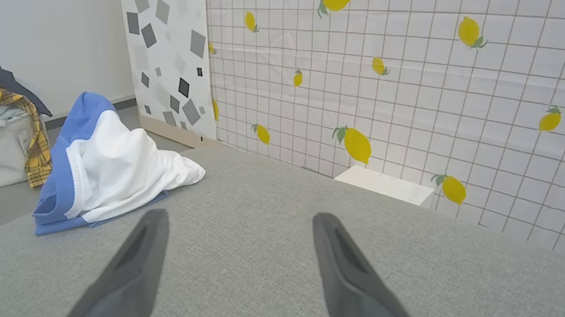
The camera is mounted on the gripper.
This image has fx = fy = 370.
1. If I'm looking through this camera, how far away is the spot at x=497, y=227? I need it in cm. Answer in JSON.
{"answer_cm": 89.0}
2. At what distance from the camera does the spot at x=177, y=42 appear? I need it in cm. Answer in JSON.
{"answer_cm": 134.8}
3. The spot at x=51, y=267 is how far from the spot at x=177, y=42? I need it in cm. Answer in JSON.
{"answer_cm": 115.3}
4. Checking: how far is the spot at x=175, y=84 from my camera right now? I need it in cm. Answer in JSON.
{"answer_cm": 143.8}
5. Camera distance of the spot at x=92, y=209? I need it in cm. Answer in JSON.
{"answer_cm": 40.5}
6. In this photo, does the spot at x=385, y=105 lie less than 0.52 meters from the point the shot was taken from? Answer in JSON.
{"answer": false}
